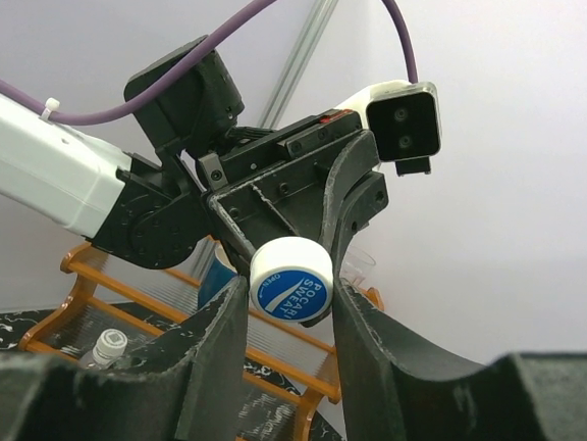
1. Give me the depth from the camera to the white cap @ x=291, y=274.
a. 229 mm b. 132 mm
b
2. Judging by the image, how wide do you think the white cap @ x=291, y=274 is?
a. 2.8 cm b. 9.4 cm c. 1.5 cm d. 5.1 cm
a
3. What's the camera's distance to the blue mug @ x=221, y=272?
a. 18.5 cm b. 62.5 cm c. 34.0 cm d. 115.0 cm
b
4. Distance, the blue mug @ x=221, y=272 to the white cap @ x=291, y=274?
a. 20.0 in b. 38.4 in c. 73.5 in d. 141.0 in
a
